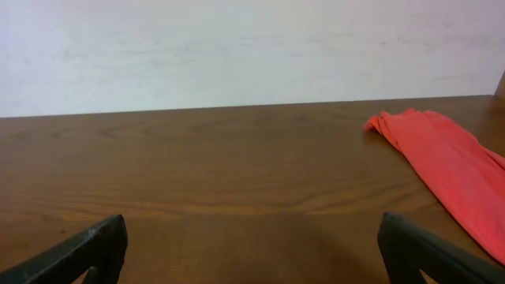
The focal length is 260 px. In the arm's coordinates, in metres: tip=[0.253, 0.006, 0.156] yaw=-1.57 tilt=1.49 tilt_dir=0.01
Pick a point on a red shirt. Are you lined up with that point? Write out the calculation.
Red shirt: pixel (448, 164)
Spot straight below the gripper: below the picture
Gap right in the picture ≈ 0.269 m
Gap up in the picture ≈ 0.236 m
Picture right, in the arm's axes = (cos(yaw), sin(yaw)) = (cos(-1.57), sin(-1.57)) = (0.001, -1.000)
Picture up, in the arm's axes = (-sin(yaw), cos(yaw)) = (1.000, 0.001)
Move = gap right × picture right + gap up × picture up = 0.269 × (0.001, -1.000) + 0.236 × (1.000, 0.001) = (0.236, -0.269) m
New position = tip + move = (0.253, 0.006) + (0.236, -0.269) = (0.489, -0.263) m
Length of the move = √(0.236² + (-0.269)²) = 0.358 m
Lined up (within 0.02 m)? 0.358 ≥ 0.02, so no
